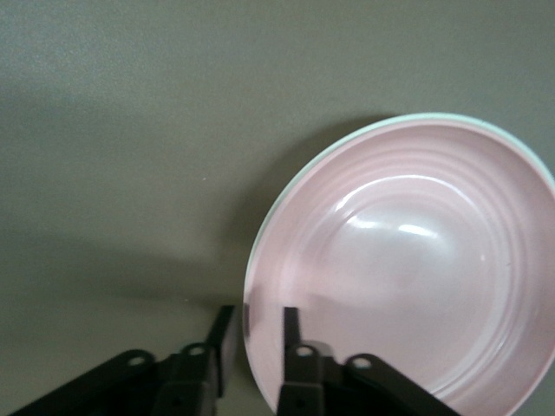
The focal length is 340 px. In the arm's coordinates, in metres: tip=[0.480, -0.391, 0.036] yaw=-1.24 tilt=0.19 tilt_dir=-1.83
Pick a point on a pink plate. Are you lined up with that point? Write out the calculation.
Pink plate: at (408, 261)
Where the gripper would land: (257, 326)
Offset right in the image ~ 0.091 m
Offset up in the image ~ 0.024 m
Image right, in the arm's axes = (cos(yaw), sin(yaw)) = (cos(-1.24), sin(-1.24)) = (0.325, -0.946)
Image up, in the arm's axes = (-sin(yaw), cos(yaw)) = (0.946, 0.325)
Move = offset right * image right + offset up * image up = 0.091 * (0.325, -0.946) + 0.024 * (0.946, 0.325) = (0.052, -0.078) m
New position = tip + move = (0.480, -0.391) + (0.052, -0.078) = (0.532, -0.469) m
Length of the move = sqrt(0.052**2 + (-0.078)**2) = 0.094 m
Lined up (within 0.02 m)? 0.094 >= 0.02, so no
